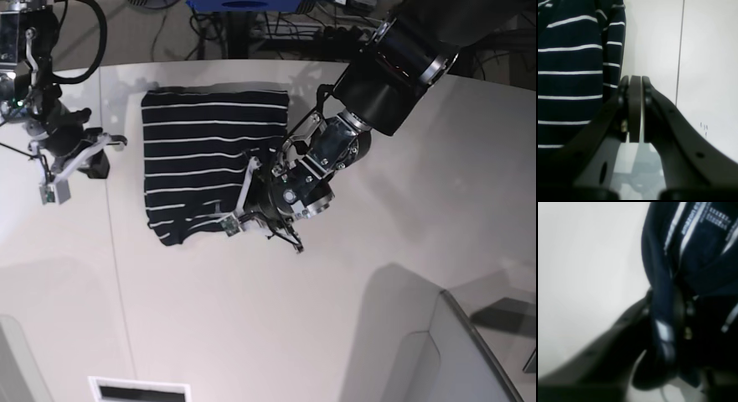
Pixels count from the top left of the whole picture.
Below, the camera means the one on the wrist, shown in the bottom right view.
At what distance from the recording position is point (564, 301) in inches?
6.03

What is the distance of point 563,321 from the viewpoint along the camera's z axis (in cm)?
16.1

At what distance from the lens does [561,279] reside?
0.147m

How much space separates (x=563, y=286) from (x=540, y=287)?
3.0cm

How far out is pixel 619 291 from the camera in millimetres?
124

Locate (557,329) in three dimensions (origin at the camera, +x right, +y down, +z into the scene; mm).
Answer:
(-79, 27, 169)

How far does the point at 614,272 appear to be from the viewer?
0.121 meters

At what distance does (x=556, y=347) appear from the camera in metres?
0.178

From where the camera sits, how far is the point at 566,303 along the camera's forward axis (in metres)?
0.152

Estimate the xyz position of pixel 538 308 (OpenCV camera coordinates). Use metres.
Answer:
(-0.099, 0.006, 0.174)

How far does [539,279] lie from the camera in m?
0.162

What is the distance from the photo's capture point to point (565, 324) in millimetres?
161

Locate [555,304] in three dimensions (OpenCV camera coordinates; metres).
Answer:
(-0.076, 0.003, 0.160)
